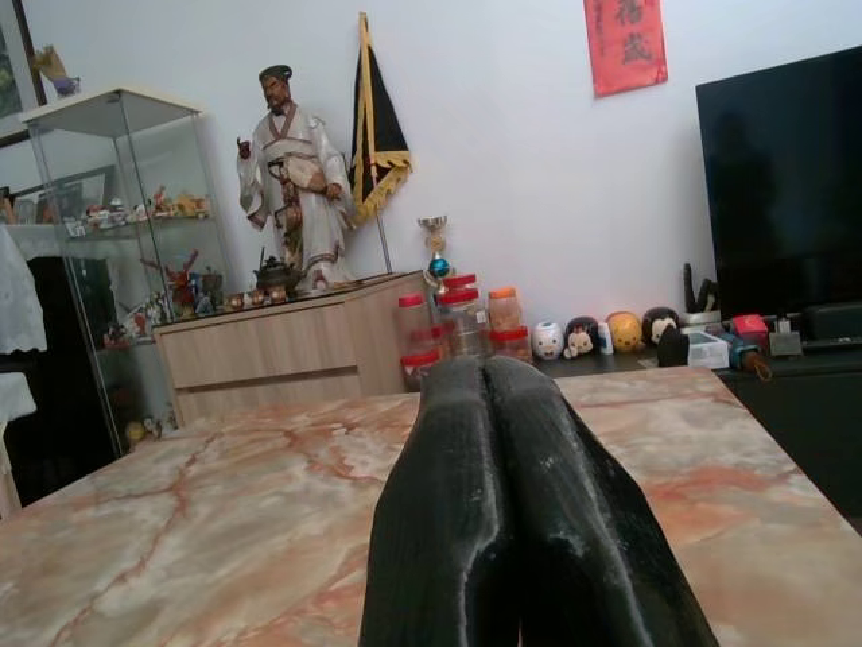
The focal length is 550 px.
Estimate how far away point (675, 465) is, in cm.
49.1
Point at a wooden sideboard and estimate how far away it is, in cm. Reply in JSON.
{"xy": [282, 351], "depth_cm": 130.1}
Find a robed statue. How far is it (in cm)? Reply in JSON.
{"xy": [299, 177], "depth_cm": 153.4}
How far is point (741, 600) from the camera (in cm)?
31.1
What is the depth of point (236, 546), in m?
0.49
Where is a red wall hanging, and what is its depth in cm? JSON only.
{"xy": [624, 43], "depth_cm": 150.7}
